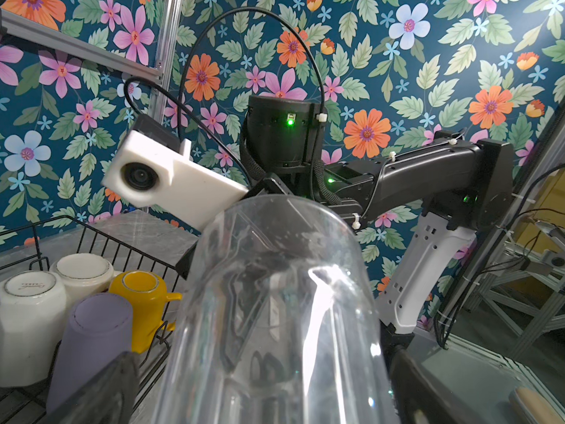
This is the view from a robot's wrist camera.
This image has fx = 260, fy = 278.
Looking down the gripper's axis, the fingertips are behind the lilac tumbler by 4.9 inches.
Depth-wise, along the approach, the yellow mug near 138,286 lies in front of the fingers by 9.4 inches.
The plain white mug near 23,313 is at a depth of 11.1 inches.
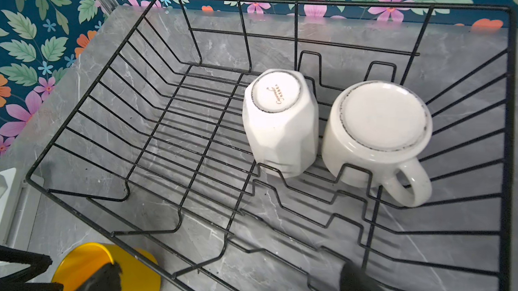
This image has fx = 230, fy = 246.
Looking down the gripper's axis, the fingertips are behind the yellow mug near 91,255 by 4.8 inches.
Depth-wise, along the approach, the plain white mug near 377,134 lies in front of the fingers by 4.8 inches.
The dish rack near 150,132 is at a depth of 16.7 inches.
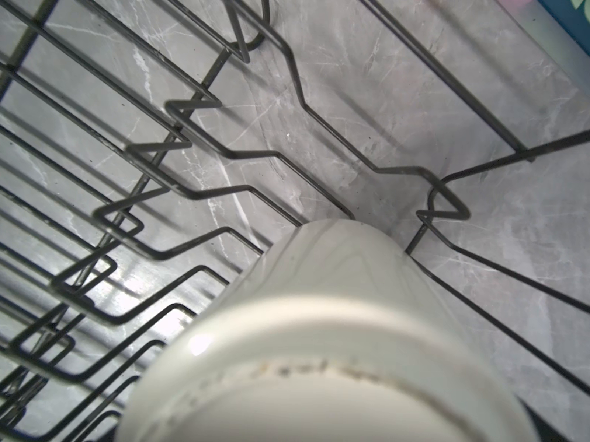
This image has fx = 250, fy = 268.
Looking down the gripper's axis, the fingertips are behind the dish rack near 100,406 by 1.4 inches.
